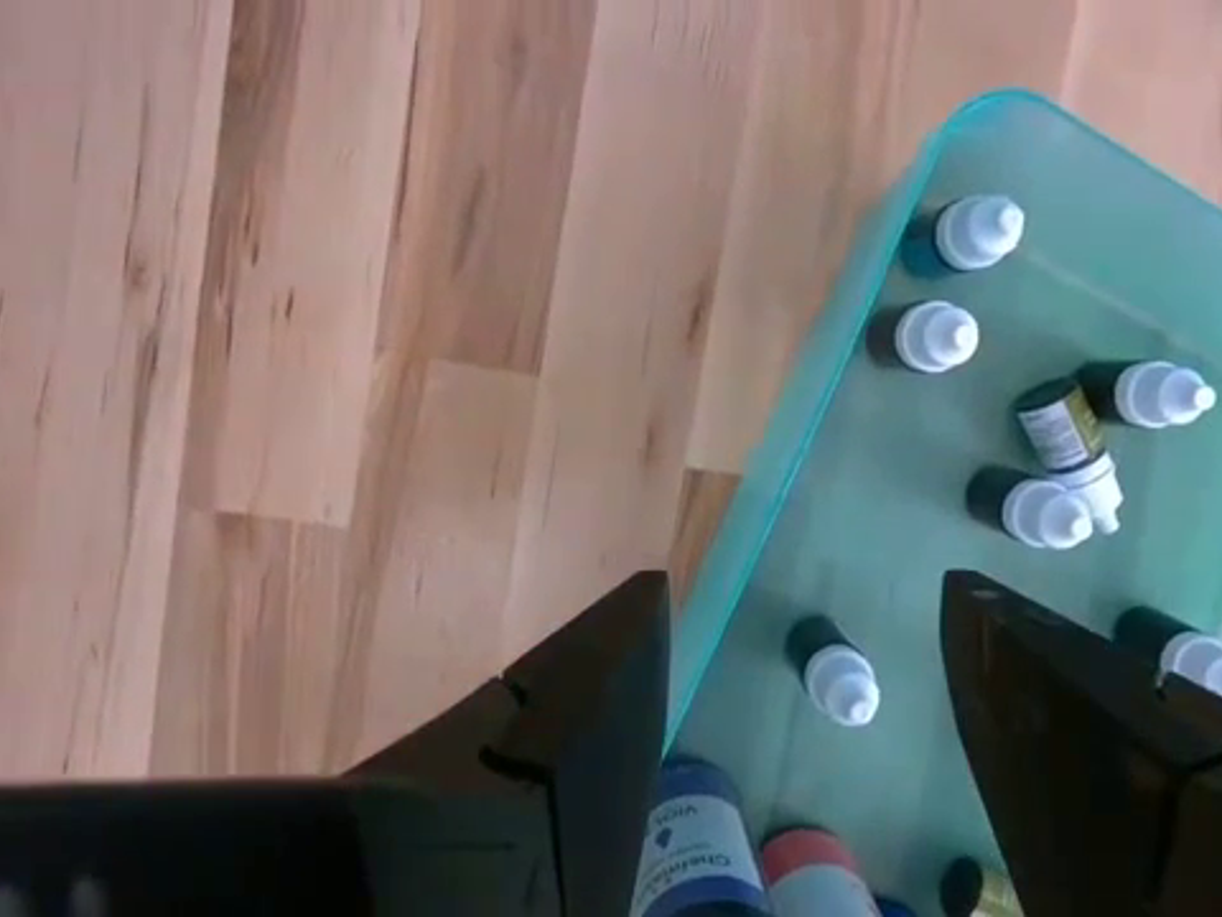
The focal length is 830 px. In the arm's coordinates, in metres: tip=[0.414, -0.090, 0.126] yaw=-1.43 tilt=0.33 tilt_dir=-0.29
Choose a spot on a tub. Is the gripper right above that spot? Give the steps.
Tub: at (800, 510)
Going straight down, the gripper lands at: (708, 499)
Offset right in the picture ~ 0.028 m
Offset up in the picture ~ -0.004 m
Picture right, in the arm's axes = (cos(yaw), sin(yaw)) = (cos(-1.43), sin(-1.43)) = (0.140, -0.990)
Picture up, in the arm's axes = (-sin(yaw), cos(yaw)) = (0.990, 0.140)
Move = offset right * picture right + offset up * picture up = 0.028 * (0.140, -0.990) + (-0.004) * (0.990, 0.140) = (0.000, -0.028) m
Target = tip + move = (0.414, -0.090) + (0.000, -0.028) = (0.414, -0.118) m
Length of the move = sqrt(0.000**2 + (-0.028)**2) = 0.028 m
Lined up (within 0.02 m)? 0.028 >= 0.02, so no
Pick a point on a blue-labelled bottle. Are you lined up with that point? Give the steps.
Blue-labelled bottle: at (686, 854)
Going straight down, the gripper lands at: (708, 499)
Offset right in the picture ~ -0.010 m
Offset up in the picture ~ -0.084 m
Picture right, in the arm's axes = (cos(yaw), sin(yaw)) = (cos(-1.43), sin(-1.43)) = (0.140, -0.990)
Picture up, in the arm's axes = (-sin(yaw), cos(yaw)) = (0.990, 0.140)
Move = offset right * picture right + offset up * picture up = -0.010 * (0.140, -0.990) + (-0.084) * (0.990, 0.140) = (-0.085, -0.002) m
Target = tip + move = (0.414, -0.090) + (-0.085, -0.002) = (0.329, -0.092) m
Length of the move = sqrt((-0.085)**2 + (-0.002)**2) = 0.085 m
Lined up (within 0.02 m)? 0.085 >= 0.02, so no
